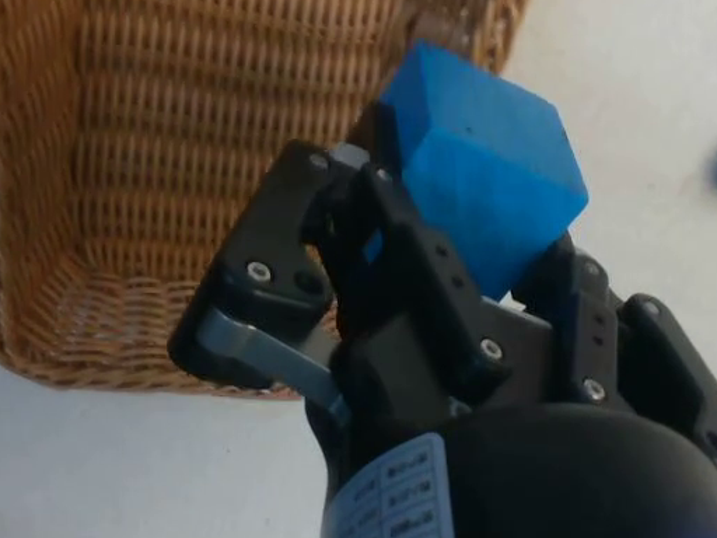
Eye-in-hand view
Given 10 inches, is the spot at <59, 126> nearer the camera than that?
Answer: nope
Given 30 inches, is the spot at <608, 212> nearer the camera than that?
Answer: yep
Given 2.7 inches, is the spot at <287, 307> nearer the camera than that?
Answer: nope
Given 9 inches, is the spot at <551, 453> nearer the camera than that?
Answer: yep
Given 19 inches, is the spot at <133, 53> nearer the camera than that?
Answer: yep
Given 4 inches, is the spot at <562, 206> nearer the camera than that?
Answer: nope
